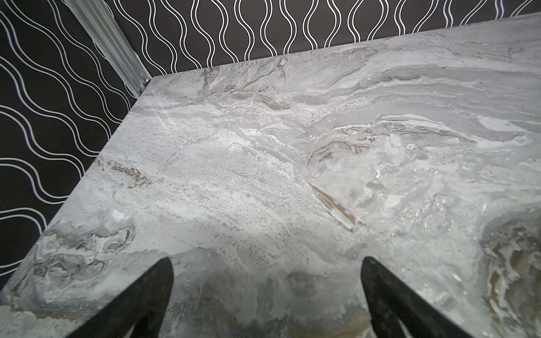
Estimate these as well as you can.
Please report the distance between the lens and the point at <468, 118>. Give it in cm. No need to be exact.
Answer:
20 cm.
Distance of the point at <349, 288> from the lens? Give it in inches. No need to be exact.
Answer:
5 in.
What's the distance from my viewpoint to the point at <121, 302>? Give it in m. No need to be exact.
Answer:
0.07 m.
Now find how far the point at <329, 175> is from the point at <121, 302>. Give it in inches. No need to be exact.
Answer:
6 in.
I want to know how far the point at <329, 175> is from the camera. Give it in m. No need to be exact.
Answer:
0.19 m.
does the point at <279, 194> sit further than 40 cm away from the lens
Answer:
No.
